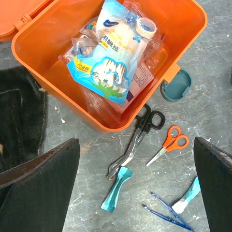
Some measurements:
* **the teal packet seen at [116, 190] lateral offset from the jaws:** 34mm left.
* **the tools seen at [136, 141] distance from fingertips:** 217mm.
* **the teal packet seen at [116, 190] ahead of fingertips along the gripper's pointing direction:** 44mm.
